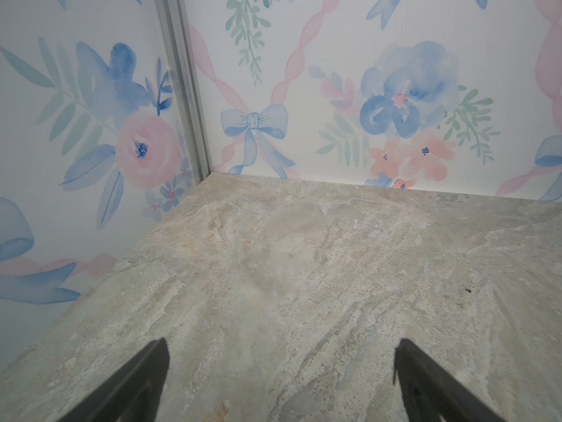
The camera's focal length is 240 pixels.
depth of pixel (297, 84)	435 millimetres
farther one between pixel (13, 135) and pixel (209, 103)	Pixel (209, 103)
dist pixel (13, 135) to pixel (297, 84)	385 millimetres
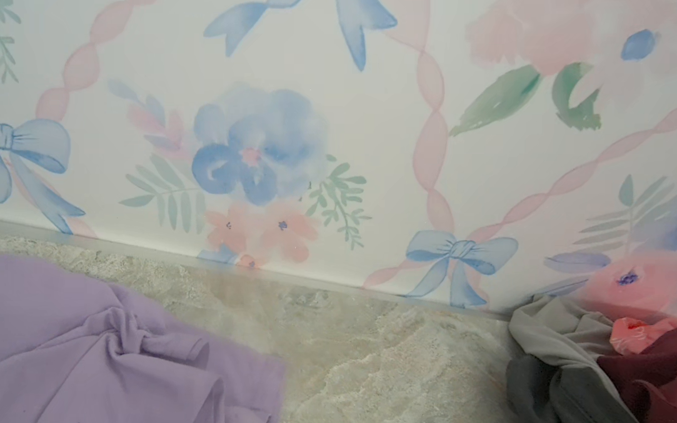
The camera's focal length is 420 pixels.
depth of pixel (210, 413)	310 millimetres
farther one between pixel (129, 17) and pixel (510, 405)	Pixel (510, 405)
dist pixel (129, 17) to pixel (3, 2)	112 millimetres
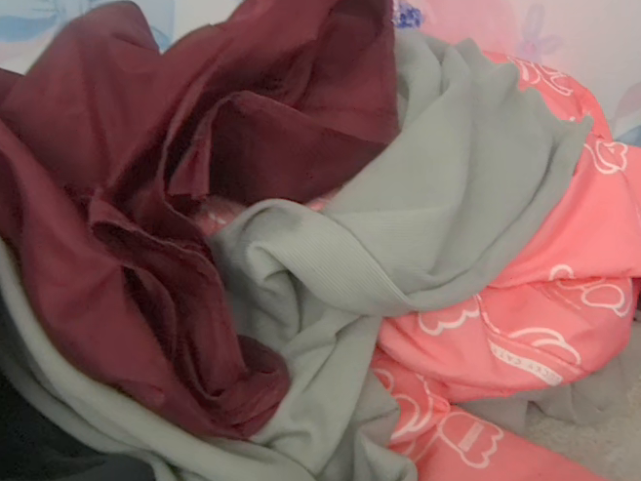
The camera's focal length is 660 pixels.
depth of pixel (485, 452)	284 millimetres
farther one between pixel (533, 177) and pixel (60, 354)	Pixel (533, 177)
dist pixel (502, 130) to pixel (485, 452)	140 millimetres
